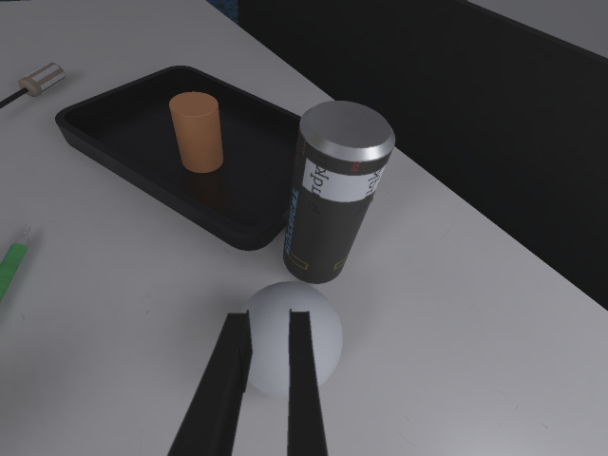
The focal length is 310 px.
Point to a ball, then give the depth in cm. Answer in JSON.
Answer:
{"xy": [275, 334], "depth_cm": 15.8}

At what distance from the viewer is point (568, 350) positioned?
243 mm

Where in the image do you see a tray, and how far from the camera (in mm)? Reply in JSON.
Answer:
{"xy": [155, 148], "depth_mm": 328}

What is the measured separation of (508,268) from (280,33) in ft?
2.084

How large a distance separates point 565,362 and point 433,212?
0.162m

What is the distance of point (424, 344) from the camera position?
231 mm

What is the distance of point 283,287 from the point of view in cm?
18.0

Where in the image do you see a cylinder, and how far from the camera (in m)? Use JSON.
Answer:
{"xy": [198, 131], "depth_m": 0.276}

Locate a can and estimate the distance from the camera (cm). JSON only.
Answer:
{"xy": [332, 185], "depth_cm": 16.5}

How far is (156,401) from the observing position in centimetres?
18.7

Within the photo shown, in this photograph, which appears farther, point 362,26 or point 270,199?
point 362,26

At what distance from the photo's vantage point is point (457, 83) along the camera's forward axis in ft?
1.323

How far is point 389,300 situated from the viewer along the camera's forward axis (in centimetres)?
25.1

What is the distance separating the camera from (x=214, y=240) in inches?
10.50

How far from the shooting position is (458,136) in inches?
16.95

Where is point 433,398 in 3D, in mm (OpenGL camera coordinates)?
(88, -116, -208)

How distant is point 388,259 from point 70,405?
0.246 meters

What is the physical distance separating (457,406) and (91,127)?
42.8cm

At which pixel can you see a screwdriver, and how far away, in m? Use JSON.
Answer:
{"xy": [37, 82], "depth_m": 0.355}

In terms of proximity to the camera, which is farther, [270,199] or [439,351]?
[270,199]

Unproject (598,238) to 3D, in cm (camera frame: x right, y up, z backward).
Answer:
(33.2, -1.2, -34.6)

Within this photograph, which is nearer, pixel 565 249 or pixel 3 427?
pixel 3 427
